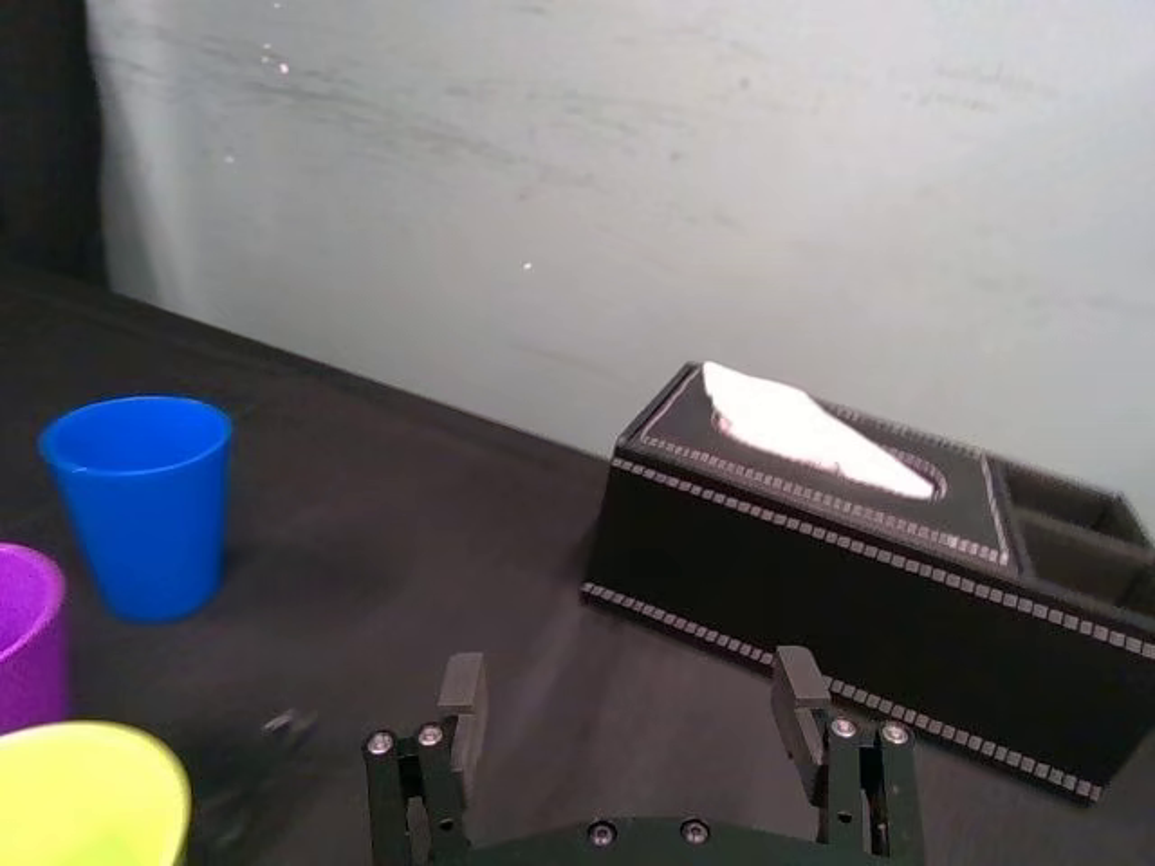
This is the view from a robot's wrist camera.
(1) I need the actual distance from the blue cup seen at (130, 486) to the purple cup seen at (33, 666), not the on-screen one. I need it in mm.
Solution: around 83 mm
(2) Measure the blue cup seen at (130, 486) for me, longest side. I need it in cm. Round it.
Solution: around 9 cm
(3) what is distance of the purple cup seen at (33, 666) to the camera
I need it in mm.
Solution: around 192 mm
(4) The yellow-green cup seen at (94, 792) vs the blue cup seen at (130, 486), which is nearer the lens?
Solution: the yellow-green cup
